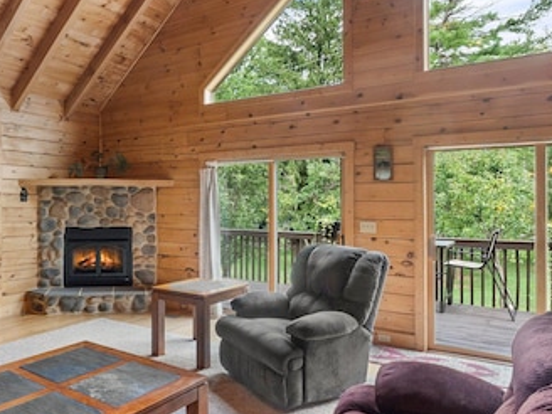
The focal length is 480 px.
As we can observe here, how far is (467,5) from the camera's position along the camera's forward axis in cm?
465

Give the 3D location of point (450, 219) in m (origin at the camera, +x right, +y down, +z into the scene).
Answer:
(1.56, 0.12, 4.91)

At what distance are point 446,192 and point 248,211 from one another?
2086 millimetres

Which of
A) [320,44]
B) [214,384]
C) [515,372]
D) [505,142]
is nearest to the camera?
[515,372]

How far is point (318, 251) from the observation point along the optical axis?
13.0ft

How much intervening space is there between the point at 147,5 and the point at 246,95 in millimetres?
1504

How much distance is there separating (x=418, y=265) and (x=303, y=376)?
1.89 meters

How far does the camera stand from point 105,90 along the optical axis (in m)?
6.10

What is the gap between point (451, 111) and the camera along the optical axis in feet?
14.9

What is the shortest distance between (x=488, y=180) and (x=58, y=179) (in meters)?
4.57

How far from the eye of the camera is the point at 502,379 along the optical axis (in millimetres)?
4015

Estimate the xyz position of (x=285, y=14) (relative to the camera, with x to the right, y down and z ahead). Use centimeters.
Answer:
(5, -210, 540)

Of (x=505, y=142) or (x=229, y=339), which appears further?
(x=505, y=142)

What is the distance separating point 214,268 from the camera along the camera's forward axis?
5.63 m

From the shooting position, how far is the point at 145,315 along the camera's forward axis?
5439mm

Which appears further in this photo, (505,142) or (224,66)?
(224,66)

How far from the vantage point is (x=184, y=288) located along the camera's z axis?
420cm

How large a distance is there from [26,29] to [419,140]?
403 centimetres

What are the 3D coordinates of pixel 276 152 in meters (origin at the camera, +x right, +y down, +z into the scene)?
(-0.03, -0.59, 5.29)

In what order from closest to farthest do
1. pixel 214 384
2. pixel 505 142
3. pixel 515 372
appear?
pixel 515 372 < pixel 214 384 < pixel 505 142

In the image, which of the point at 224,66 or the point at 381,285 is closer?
the point at 381,285

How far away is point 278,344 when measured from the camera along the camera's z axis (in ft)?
10.5

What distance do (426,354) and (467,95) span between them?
2.26 m
